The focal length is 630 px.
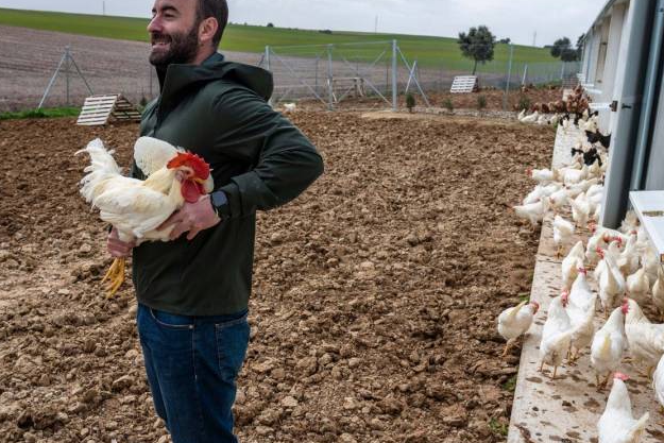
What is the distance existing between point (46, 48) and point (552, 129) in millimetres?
37708

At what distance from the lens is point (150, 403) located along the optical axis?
344 centimetres

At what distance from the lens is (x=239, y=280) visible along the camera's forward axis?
2.11 meters

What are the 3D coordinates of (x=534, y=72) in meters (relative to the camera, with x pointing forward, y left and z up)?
(36.80, -11.92, 8.75)

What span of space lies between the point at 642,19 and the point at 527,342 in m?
3.55

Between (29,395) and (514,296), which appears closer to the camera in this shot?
(29,395)

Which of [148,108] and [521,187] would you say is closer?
[148,108]

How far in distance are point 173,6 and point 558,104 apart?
1314cm

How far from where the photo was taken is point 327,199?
774cm

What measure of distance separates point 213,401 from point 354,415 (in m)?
1.38

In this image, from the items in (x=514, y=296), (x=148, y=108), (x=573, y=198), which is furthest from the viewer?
(x=573, y=198)

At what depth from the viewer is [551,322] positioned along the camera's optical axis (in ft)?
11.8

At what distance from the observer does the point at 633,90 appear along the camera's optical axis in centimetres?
584

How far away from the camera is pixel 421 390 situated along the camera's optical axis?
3.55 m

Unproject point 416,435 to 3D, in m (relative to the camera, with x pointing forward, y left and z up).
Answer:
(3.10, -0.42, -1.05)

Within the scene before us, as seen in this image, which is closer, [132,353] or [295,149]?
[295,149]

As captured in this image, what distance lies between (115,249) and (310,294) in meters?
2.88

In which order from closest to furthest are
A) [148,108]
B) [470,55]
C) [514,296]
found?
1. [148,108]
2. [514,296]
3. [470,55]

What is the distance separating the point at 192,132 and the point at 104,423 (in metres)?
1.99

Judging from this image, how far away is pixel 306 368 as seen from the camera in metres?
3.79

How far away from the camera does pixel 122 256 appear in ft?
7.02

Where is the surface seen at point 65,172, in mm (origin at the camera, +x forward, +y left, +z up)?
(9083, 3899, 715)

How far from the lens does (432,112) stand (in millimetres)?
17765
